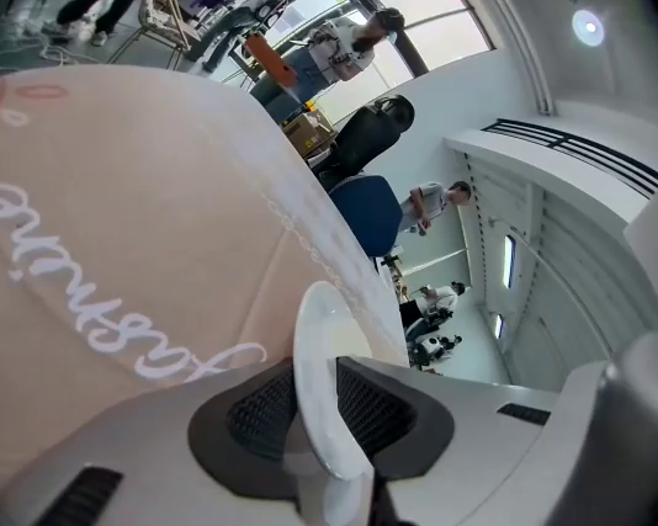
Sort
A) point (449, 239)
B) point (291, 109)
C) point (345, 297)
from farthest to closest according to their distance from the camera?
1. point (449, 239)
2. point (291, 109)
3. point (345, 297)

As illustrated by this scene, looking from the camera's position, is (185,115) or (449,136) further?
(449,136)

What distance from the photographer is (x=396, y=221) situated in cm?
94.4

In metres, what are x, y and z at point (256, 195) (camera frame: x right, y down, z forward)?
(-0.065, -0.062, 0.156)

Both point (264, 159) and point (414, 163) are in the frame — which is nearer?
point (264, 159)

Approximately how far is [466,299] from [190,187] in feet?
19.12

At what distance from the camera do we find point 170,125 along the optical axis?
0.09 meters

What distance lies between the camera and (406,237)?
4024mm

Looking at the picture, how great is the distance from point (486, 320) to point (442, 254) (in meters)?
2.04

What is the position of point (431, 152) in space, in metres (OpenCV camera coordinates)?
(1.851, -1.979, 2.840)

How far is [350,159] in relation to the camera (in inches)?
37.42

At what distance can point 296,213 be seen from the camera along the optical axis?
209 mm

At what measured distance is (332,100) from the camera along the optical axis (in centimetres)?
266.6

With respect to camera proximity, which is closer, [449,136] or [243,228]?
[243,228]

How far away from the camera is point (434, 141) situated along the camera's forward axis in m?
2.72

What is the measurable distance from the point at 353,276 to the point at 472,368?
502.4cm

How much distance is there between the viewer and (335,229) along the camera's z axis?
1.008 ft

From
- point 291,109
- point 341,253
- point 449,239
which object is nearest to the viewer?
point 341,253

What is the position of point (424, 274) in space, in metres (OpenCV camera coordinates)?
(2.472, 0.277, 4.546)

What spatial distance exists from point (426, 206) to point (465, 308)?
162.97 inches

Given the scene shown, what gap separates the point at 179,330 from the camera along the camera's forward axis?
2.48 inches

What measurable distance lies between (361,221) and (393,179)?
288.2 cm

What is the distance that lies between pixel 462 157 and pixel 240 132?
13.411ft
